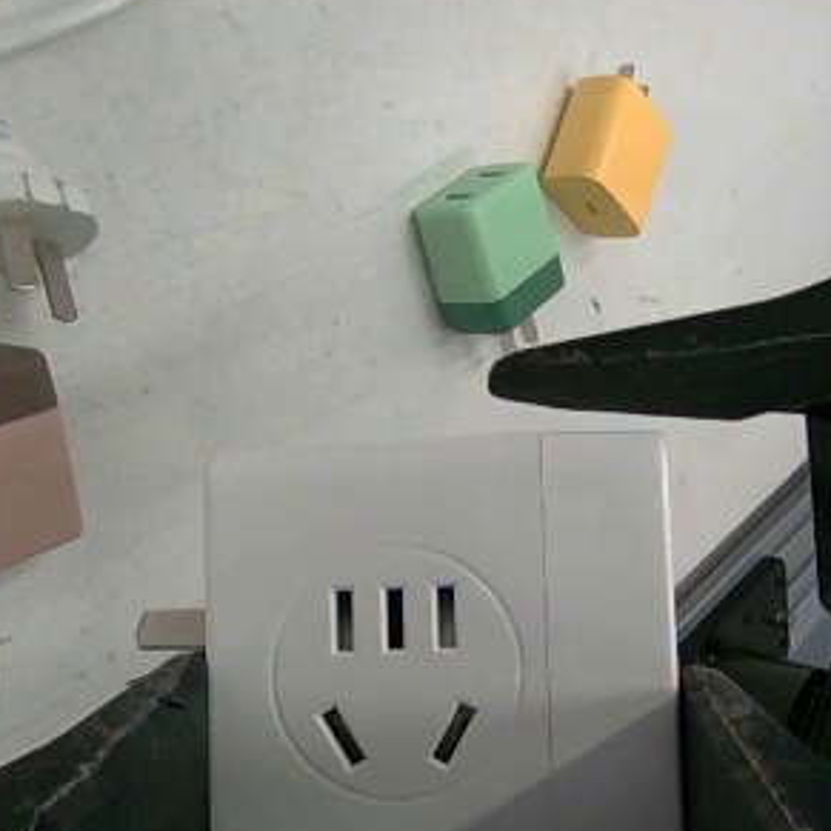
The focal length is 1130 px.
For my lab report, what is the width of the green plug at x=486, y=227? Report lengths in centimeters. about 4.4 cm
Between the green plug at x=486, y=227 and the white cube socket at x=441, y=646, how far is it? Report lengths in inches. about 9.7 in
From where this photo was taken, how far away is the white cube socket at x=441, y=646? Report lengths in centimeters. about 13.7 cm
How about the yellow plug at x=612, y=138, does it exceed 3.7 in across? no
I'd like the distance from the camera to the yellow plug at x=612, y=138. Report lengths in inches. about 15.7 in
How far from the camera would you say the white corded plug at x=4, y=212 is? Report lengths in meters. about 0.233 m
